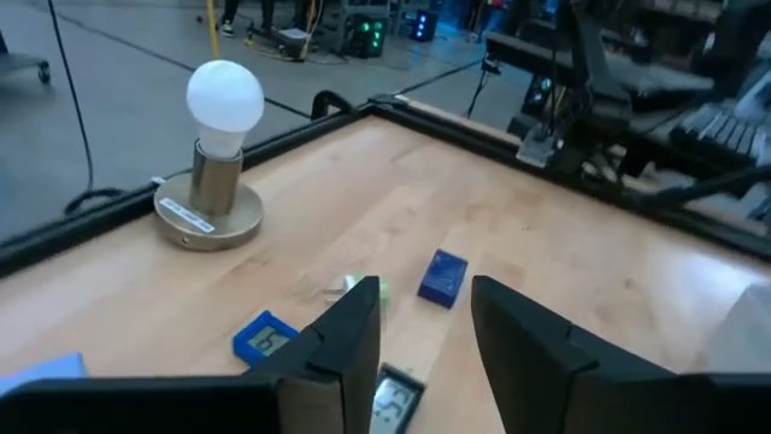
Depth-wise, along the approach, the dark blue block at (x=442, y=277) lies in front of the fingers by 9.1 inches.
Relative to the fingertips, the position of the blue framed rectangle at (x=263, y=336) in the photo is lower.
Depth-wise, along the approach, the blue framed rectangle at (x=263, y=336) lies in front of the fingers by 5.4 inches.
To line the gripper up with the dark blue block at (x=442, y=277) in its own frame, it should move 1.6 inches right and 4.8 inches down.
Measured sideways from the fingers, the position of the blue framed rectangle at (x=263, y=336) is 4.0 inches left.
